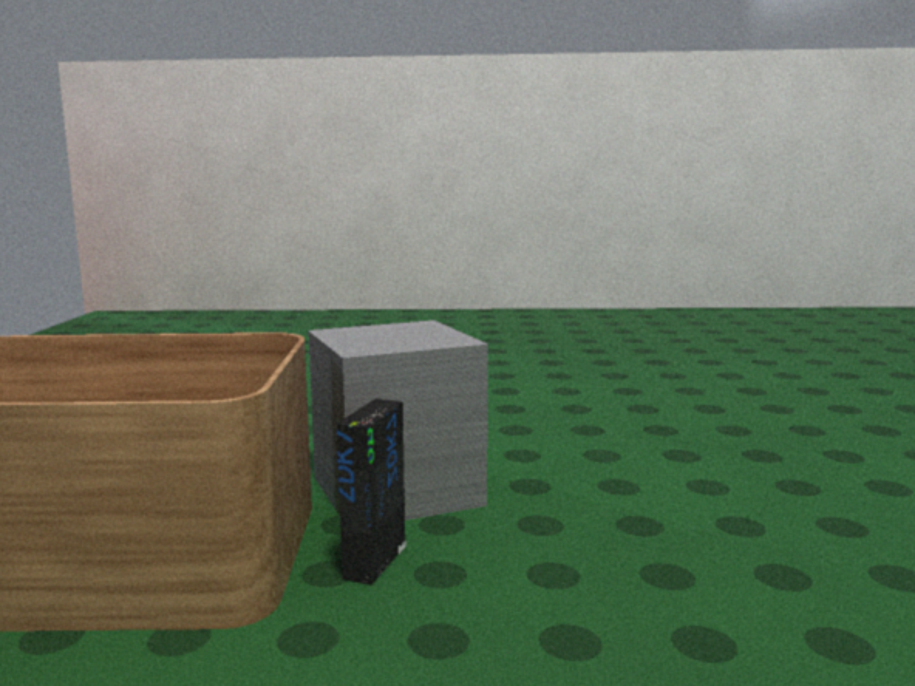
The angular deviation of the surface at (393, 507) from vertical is 0 degrees.
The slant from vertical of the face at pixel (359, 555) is 0 degrees.
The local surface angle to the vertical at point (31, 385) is 0 degrees.
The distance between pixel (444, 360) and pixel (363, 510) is 8 cm.
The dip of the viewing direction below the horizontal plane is 12 degrees.
